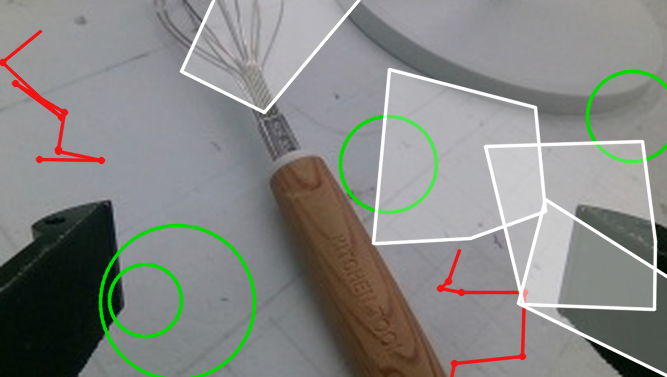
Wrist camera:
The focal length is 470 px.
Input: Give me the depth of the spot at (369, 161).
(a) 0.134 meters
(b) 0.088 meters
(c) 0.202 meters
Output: (c)
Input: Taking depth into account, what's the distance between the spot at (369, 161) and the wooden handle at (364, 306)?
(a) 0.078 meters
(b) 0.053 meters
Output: (a)
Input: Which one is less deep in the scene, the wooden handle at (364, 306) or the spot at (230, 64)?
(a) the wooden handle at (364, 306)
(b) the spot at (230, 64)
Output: (a)
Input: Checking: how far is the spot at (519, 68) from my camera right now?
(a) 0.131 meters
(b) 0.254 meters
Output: (b)
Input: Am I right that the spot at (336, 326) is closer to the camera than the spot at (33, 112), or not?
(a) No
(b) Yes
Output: (b)
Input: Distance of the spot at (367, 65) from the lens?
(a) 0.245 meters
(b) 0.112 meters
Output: (a)
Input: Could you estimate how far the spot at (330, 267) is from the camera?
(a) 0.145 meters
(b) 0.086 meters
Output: (a)
